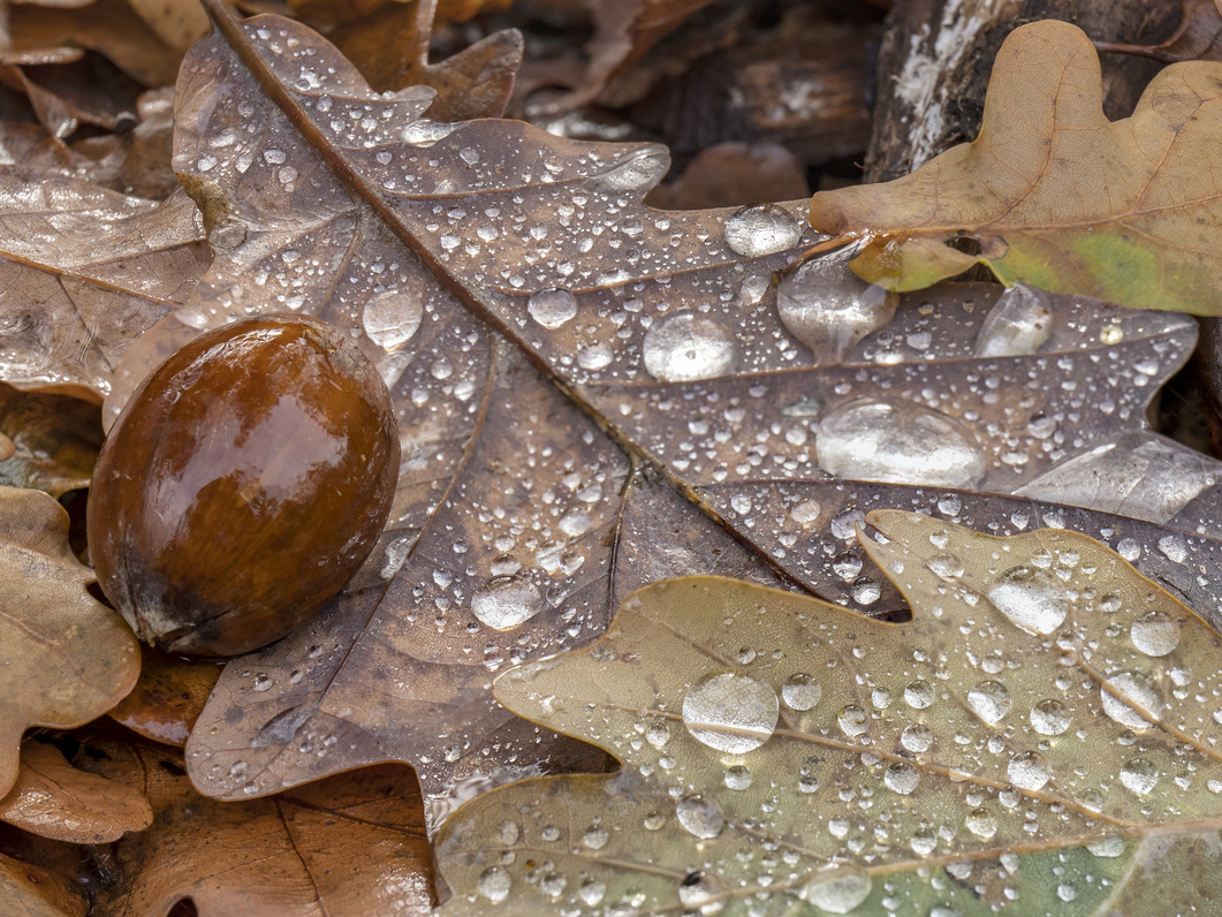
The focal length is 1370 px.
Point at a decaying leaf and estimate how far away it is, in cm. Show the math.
Pixel: (564, 336)
Edges: (169, 336), (1192, 345)
Apparent size = √((1192 - 169)² + (345 - 336)²) = 1023 px
Real size ≈ 6.8 cm
Distance = focal length × real size / apparent size = 1370 × 6.8 / 1023 = 9.1 cm
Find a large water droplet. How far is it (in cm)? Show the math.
Pixel: (897, 445)
Edges: (819, 434), (985, 460)
Apparent size = √((985 - 819)² + (460 - 434)²) = 168 px
Real size ≈ 1.1 cm
Distance = focal length × real size / apparent size = 1370 × 1.1 / 168 = 9.0 cm
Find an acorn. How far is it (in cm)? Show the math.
Pixel: (244, 486)
Edges: (139, 636), (341, 341)
Apparent size = √((341 - 139)² + (636 - 341)²) = 358 px
Real size ≈ 2.2 cm
Distance = focal length × real size / apparent size = 1370 × 2.2 / 358 = 8.4 cm
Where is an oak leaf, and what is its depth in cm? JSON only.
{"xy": [1166, 188], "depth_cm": 9.1}
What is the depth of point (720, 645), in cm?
7.8
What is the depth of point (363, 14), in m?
0.119
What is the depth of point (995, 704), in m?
0.077
